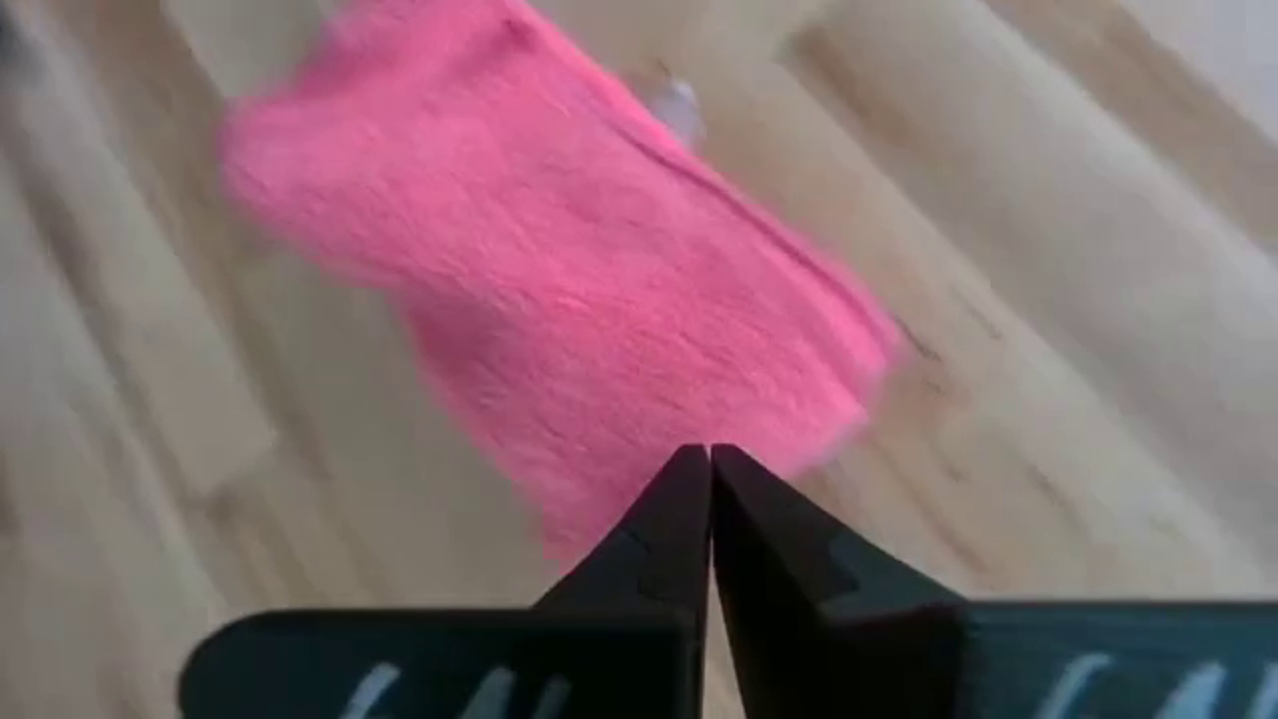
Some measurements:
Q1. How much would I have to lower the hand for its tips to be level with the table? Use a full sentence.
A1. To bring its tips level with the table, the hand must descend 0.052 metres.

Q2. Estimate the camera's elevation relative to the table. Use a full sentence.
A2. The lens's height over the table is 0.162 metres.

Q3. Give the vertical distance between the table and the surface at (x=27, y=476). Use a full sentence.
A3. Relative to the table, the height of the surface at (x=27, y=476) is 0.000 metres.

